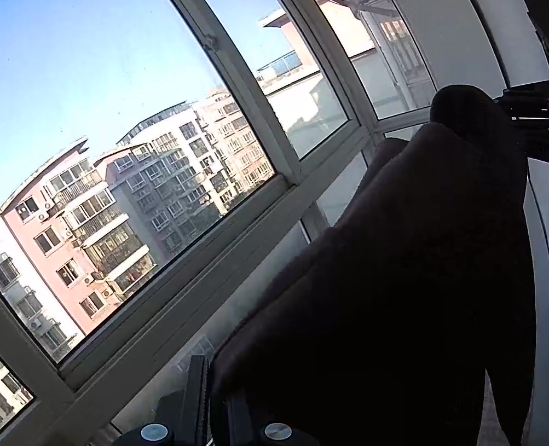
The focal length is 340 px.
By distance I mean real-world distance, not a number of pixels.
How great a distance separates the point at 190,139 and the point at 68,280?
1.414ft

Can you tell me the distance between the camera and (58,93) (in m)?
0.554

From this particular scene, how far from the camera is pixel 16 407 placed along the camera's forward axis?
0.388 metres

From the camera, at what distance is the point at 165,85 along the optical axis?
744mm

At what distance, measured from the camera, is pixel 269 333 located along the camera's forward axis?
11.8 cm

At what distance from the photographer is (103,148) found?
2.033 ft

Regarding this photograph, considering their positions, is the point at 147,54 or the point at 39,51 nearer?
the point at 39,51

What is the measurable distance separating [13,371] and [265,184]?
739 mm

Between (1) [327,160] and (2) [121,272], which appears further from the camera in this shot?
(1) [327,160]

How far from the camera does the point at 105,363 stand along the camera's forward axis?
538mm

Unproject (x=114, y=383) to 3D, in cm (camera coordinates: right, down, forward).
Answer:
(-29.2, 29.3, 51.6)

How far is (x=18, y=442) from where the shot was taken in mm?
347

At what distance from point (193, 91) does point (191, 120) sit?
0.088 m

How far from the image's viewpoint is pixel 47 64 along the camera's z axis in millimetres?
537

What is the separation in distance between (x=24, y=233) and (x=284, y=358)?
23.09 inches

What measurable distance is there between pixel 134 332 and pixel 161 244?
0.199 metres

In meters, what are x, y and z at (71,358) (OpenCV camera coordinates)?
(-0.369, 0.243, 0.497)

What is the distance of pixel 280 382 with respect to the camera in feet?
0.371

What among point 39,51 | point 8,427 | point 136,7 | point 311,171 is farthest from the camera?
point 311,171

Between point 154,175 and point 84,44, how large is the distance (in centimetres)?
36.9

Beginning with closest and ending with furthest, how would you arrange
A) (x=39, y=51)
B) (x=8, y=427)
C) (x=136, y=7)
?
1. (x=8, y=427)
2. (x=39, y=51)
3. (x=136, y=7)

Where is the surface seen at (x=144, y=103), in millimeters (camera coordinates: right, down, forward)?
(-286, -285, 700)

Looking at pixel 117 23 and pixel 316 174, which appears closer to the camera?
pixel 117 23
